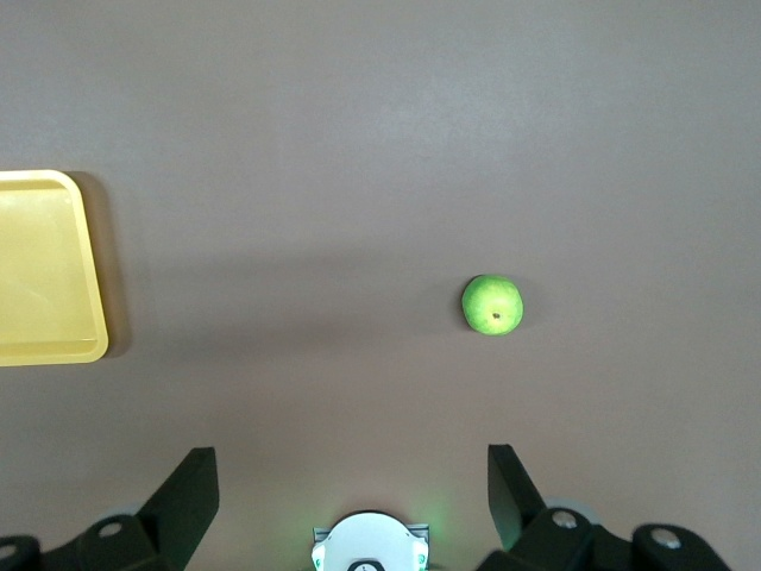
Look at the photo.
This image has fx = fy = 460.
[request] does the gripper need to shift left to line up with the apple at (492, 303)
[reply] No.
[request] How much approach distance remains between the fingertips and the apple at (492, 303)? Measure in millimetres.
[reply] 421
